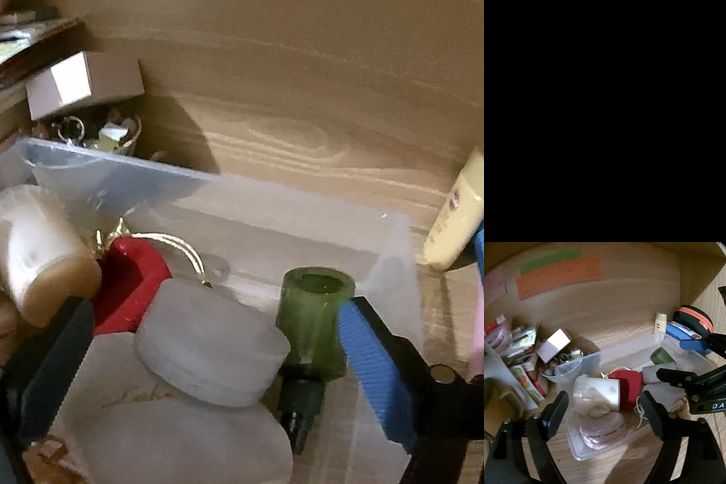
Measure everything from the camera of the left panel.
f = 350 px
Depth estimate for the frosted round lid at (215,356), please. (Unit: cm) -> 13.3cm, roughly.
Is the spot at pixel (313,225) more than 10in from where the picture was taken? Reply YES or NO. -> NO
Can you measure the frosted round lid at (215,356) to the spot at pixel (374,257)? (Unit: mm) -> Around 121mm.
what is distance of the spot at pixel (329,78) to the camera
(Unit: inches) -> Maybe 9.3in.
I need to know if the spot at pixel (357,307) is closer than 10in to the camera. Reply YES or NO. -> YES
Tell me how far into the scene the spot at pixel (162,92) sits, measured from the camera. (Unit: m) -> Roughly 0.279m from the viewpoint.
